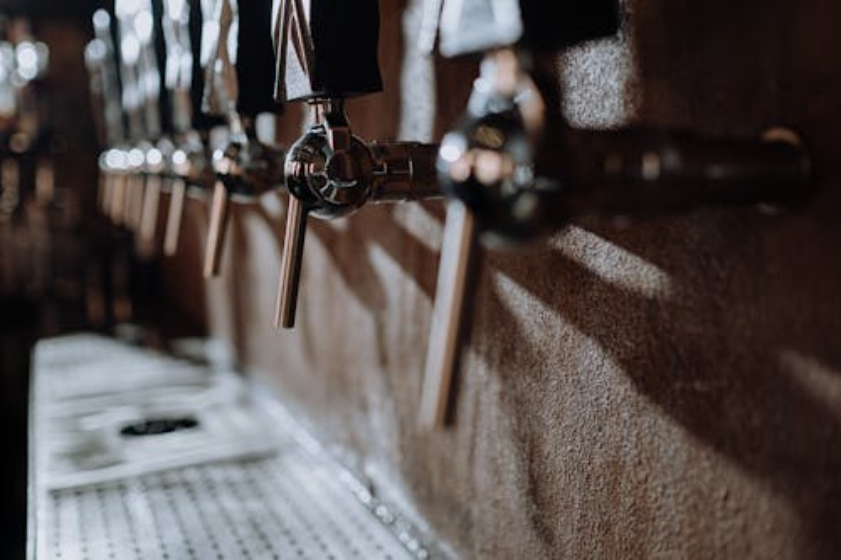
Distance (the blurred beer tap seen at (x=106, y=111), the drain hole seen at (x=158, y=426)) ... 0.7m
the blurred beer tap seen at (x=106, y=111) depth (from camera) ... 1.6m
